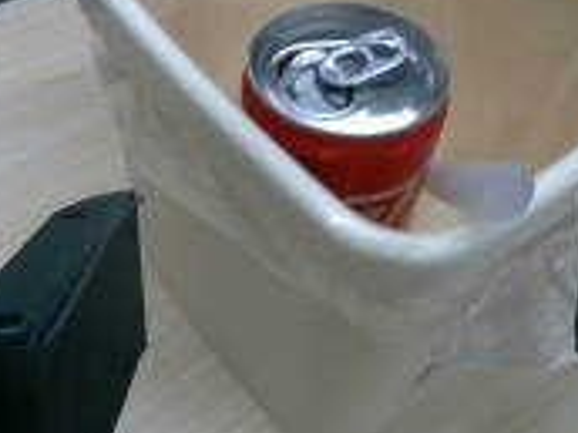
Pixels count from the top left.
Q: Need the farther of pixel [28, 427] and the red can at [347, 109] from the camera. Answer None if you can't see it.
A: The red can at [347, 109].
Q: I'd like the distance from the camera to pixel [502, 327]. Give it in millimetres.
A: Approximately 212 mm.
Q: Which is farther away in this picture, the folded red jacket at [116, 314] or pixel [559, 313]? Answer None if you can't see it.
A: None
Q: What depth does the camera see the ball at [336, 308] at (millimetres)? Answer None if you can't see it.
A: None
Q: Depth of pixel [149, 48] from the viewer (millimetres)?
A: Approximately 193 mm.
